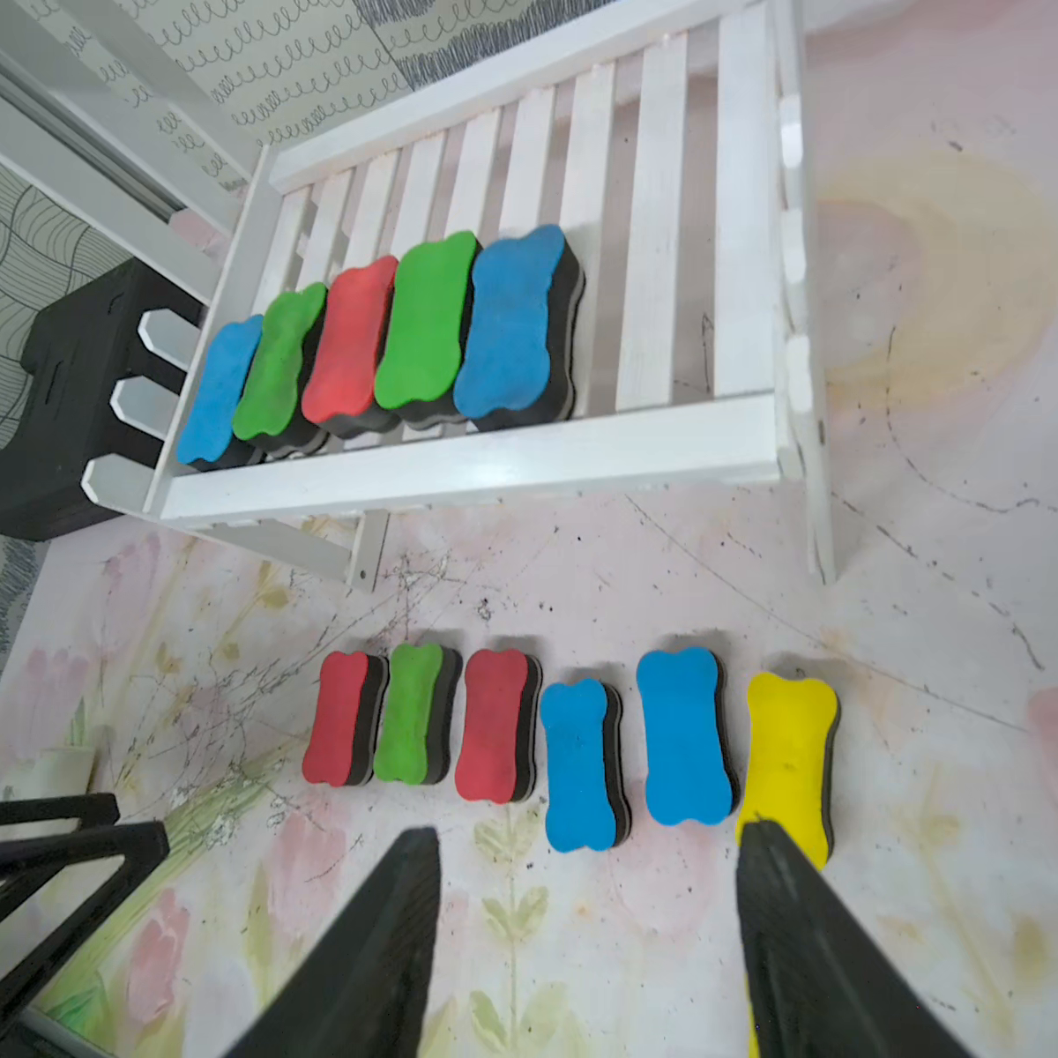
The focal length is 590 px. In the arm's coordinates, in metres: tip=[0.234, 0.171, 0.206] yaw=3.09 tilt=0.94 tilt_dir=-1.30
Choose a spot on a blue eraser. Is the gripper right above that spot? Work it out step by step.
Blue eraser: pixel (693, 780)
Spot straight below the gripper: (764, 819)
Error right in the image: about -0.026 m
Error up in the image: about 0.014 m
Image right, in the arm's axes = (cos(yaw), sin(yaw)) = (cos(3.09), sin(3.09)) = (-0.999, 0.052)
Image up, in the arm's axes = (-sin(yaw), cos(yaw)) = (-0.052, -0.999)
Move = error right * image right + error up * image up = -0.026 * (-0.999, 0.052) + 0.014 * (-0.052, -0.999) = (0.025, -0.015) m
Target = tip + move = (0.234, 0.171) + (0.025, -0.015) = (0.259, 0.156) m
Distance to move = sqrt(0.025^2 + (-0.015)^2) = 0.029 m
Lined up (within 0.02 m)? 0.029 >= 0.02, so no
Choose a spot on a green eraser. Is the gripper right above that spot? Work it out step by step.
Green eraser: pixel (411, 758)
Spot straight below the gripper: (764, 819)
Error right in the image: about -0.180 m
Error up in the image: about 0.024 m
Image right, in the arm's axes = (cos(yaw), sin(yaw)) = (cos(3.09), sin(3.09)) = (-0.999, 0.052)
Image up, in the arm's axes = (-sin(yaw), cos(yaw)) = (-0.052, -0.999)
Move = error right * image right + error up * image up = -0.180 * (-0.999, 0.052) + 0.024 * (-0.052, -0.999) = (0.179, -0.033) m
Target = tip + move = (0.234, 0.171) + (0.179, -0.033) = (0.413, 0.138) m
Distance to move = sqrt(0.179^2 + (-0.033)^2) = 0.182 m
Lined up (within 0.02 m)? 0.182 >= 0.02, so no
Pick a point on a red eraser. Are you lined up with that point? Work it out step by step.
Red eraser: pixel (353, 674)
Spot straight below the gripper: (764, 819)
Error right in the image: about -0.230 m
Error up in the image: about 0.069 m
Image right, in the arm's axes = (cos(yaw), sin(yaw)) = (cos(3.09), sin(3.09)) = (-0.999, 0.052)
Image up, in the arm's axes = (-sin(yaw), cos(yaw)) = (-0.052, -0.999)
Move = error right * image right + error up * image up = -0.230 * (-0.999, 0.052) + 0.069 * (-0.052, -0.999) = (0.226, -0.081) m
Target = tip + move = (0.234, 0.171) + (0.226, -0.081) = (0.460, 0.090) m
Distance to move = sqrt(0.226^2 + (-0.081)^2) = 0.240 m
Lined up (within 0.02 m)? 0.240 >= 0.02, so no
